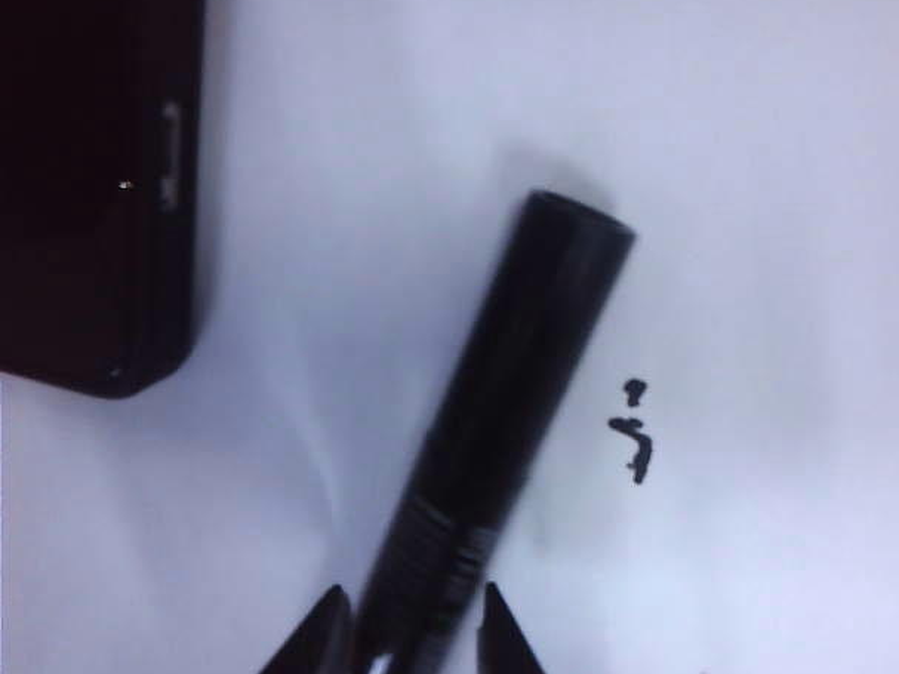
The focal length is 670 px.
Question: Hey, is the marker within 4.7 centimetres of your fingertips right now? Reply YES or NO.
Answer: YES

